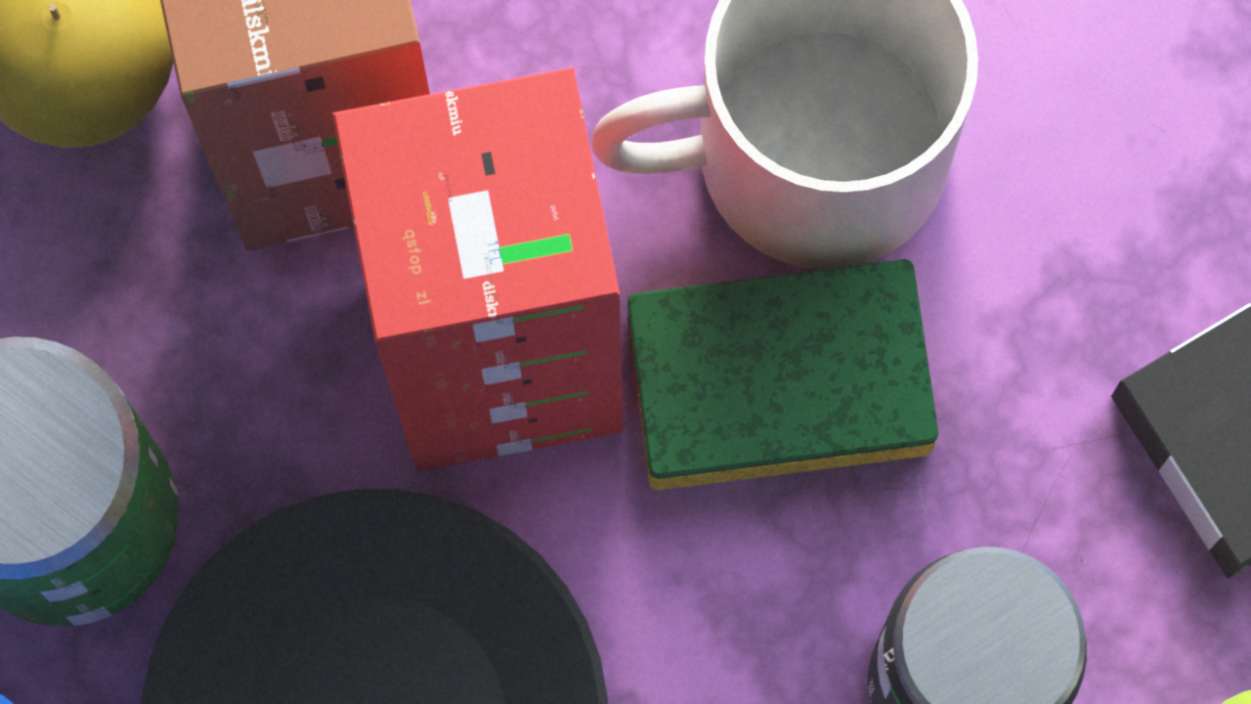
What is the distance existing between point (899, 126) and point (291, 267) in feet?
0.681

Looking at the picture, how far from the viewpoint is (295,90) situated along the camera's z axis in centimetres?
110.4

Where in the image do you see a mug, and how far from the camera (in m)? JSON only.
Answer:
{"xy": [816, 122], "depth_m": 1.272}

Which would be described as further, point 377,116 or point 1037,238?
point 1037,238

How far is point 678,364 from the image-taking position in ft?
4.040

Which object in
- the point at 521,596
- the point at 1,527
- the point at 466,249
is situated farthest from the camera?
the point at 521,596

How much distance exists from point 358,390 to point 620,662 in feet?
0.409

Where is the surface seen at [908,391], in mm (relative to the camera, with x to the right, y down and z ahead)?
(91, 13, 1229)

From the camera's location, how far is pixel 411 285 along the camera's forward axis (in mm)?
1057

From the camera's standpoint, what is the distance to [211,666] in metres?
1.227

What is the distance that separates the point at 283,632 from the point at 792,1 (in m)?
0.262

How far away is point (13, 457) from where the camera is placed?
1142mm

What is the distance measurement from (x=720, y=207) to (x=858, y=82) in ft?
0.210

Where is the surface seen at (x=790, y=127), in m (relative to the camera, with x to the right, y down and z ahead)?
(0.055, -0.075, 1.272)

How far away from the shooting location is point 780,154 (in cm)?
127.0

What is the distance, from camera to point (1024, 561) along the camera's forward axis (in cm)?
113.5

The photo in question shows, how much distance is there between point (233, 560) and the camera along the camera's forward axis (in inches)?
48.27

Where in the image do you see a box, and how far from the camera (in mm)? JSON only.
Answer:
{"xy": [487, 267], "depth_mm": 1058}

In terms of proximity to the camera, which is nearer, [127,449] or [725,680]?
[127,449]
